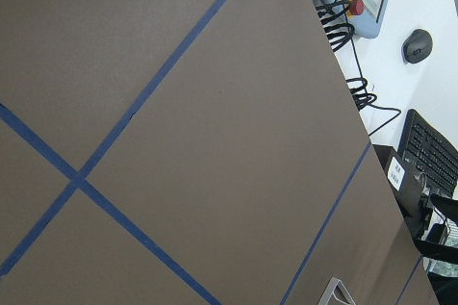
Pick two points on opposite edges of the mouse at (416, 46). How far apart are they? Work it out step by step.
True span: about 6.8 cm
Opposite edges: (407, 37), (427, 56)
Apparent span = sqrt((427 - 407)^2 + (56 - 37)^2) = 28 px
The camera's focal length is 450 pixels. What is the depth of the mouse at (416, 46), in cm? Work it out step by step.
Distance from the camera = focal length * true span / apparent span = 450 * 6.8 / 28 = 109.3 cm
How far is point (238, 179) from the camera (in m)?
0.566
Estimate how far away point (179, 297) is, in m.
0.523
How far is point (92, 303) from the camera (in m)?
0.440
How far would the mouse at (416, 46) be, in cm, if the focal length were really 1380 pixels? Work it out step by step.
Distance from the camera = focal length * true span / apparent span = 1380 * 6.8 / 28 = 335.1 cm
